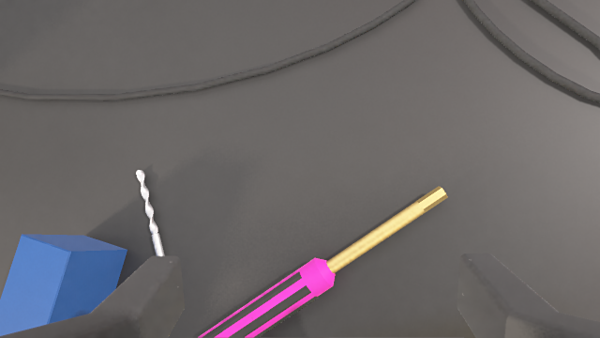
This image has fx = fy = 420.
* **the spot at pixel (x=253, y=229) depth estimate:** 7.0 inches
* **the screwdriver at (x=310, y=280) distance to camera:** 6.2 inches
* **closest between the spot at pixel (x=312, y=161) and the spot at pixel (x=530, y=273):** the spot at pixel (x=530, y=273)
* **range the spot at pixel (x=576, y=156) to the block at (x=57, y=280):** 7.7 inches
* **the spot at pixel (x=412, y=134) depth value:** 6.7 inches
* **measured depth of the block at (x=57, y=280):** 6.2 inches
